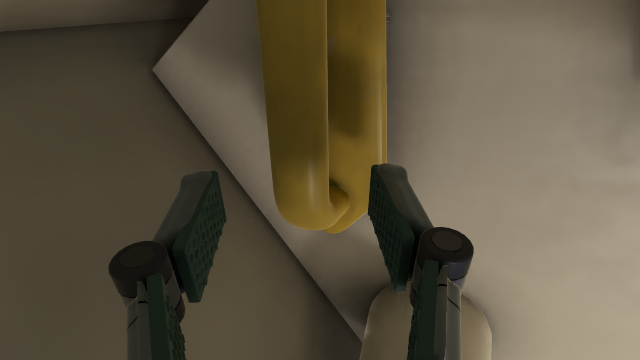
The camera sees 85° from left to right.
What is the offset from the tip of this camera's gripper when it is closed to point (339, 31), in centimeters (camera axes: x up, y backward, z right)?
(8.0, -2.9, 1.8)

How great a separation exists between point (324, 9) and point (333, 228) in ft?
0.422

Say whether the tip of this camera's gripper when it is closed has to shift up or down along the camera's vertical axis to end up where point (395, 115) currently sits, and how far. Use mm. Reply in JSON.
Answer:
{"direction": "up", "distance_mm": 49}

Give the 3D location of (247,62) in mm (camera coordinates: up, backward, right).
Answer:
(76, -228, -47)

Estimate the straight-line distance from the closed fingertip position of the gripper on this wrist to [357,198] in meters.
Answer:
0.072

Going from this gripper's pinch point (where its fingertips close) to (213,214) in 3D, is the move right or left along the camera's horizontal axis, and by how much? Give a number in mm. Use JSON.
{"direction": "left", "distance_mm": 30}

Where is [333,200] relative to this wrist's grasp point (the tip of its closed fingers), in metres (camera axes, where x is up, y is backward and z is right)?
(0.000, -0.048, 0.016)

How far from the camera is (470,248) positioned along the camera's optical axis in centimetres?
9.8

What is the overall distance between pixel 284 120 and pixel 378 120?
5.7 centimetres

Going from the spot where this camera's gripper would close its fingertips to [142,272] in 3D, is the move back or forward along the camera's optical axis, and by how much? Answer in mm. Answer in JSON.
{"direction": "back", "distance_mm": 44}

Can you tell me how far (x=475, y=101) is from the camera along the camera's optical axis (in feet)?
0.623

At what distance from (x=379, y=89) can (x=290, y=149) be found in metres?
0.057

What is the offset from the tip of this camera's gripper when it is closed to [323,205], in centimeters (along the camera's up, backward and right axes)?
(0.0, -2.3, 1.1)

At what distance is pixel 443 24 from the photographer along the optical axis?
0.180 m

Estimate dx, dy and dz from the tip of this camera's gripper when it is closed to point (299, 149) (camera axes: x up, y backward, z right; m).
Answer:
(0.024, -0.008, 0.001)

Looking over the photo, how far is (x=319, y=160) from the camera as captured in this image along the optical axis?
5.80 inches

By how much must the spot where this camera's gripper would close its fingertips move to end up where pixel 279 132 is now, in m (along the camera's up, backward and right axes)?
(0.031, -0.008, -0.008)

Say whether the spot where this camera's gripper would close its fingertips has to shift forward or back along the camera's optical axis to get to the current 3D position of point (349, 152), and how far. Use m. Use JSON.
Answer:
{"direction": "forward", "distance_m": 0.054}

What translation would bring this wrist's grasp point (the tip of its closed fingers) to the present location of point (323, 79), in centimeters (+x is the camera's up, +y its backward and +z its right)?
(4.9, 0.1, 1.0)

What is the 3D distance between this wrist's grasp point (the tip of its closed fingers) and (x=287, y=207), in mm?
26
